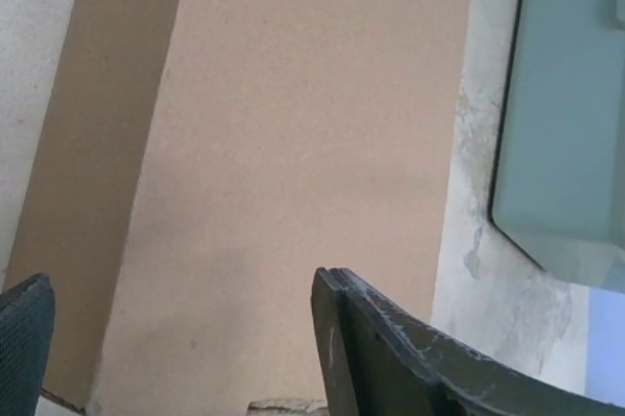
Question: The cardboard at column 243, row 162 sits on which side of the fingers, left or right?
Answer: Going by the photo, right.

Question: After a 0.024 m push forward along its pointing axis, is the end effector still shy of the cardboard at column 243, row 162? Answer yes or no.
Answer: Yes.

